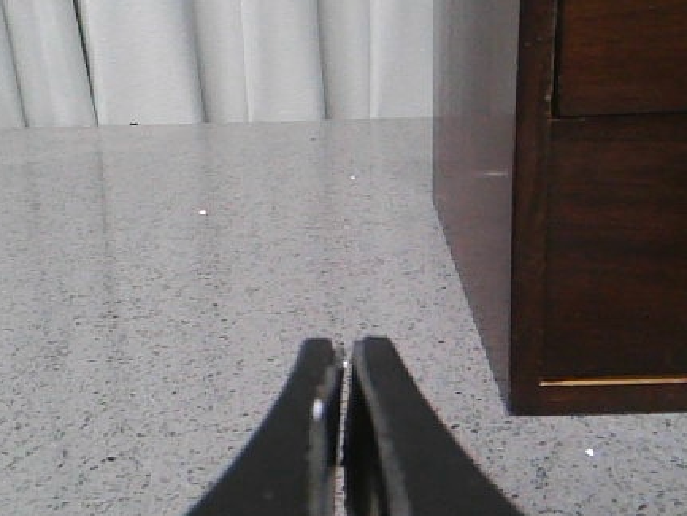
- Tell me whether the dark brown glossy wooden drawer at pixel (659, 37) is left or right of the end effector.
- Right.
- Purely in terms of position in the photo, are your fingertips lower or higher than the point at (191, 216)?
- Lower.
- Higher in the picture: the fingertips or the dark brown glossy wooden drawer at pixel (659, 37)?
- The dark brown glossy wooden drawer at pixel (659, 37).
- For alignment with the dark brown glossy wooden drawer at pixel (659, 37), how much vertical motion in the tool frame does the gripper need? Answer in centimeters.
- 2.2cm up.
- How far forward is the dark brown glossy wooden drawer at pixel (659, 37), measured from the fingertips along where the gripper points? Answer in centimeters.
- 16.1cm.
